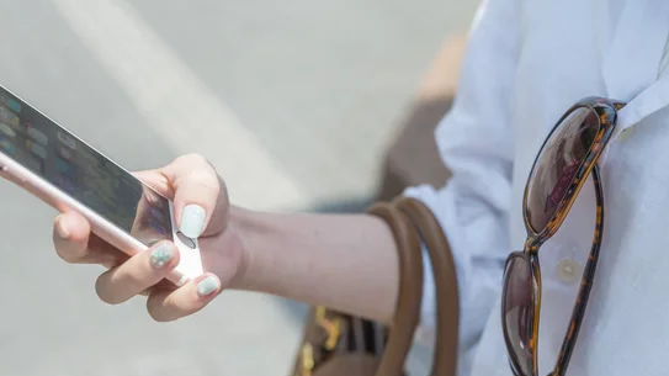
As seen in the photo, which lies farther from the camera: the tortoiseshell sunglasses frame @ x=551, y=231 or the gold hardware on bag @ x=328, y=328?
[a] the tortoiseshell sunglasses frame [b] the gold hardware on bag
b
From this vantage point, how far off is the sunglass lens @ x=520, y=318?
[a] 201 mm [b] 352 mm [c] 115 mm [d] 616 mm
d
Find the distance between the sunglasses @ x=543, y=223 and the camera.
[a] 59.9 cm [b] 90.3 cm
a
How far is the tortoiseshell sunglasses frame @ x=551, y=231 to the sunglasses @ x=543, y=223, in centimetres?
0.7 cm.
